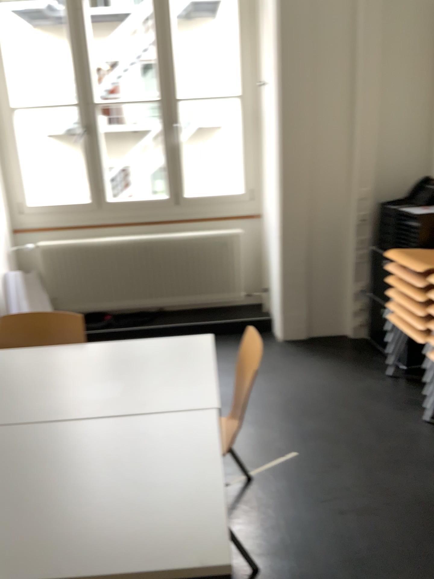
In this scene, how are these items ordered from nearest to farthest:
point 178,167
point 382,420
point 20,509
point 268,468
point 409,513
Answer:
point 20,509, point 409,513, point 268,468, point 382,420, point 178,167

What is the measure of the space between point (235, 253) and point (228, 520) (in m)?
2.33

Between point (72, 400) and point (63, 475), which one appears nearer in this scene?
point (63, 475)

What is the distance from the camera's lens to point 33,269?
392 centimetres

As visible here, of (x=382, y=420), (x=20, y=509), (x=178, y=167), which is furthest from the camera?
(x=178, y=167)

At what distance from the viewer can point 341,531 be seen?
199 centimetres

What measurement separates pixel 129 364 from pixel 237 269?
2258mm

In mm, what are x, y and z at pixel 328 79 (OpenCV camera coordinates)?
(750, -1369, 3270)

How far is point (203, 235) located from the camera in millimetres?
3955

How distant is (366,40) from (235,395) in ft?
8.34

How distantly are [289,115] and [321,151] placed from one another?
13.4 inches

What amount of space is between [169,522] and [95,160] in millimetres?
3152

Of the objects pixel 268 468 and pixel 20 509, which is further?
pixel 268 468

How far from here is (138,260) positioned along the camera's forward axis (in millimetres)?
3953

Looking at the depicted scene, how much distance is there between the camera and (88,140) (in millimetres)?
3732

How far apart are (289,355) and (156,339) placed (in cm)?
167

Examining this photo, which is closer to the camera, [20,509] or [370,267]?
[20,509]

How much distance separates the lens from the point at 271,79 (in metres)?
3.21

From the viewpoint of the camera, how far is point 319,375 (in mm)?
3250

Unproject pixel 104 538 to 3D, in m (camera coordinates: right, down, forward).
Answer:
(-0.25, 0.58, 1.10)

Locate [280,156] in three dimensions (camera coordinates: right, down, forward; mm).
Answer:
(445, -879, 3369)

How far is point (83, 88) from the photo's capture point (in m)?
3.65

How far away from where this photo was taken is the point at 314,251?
364 cm
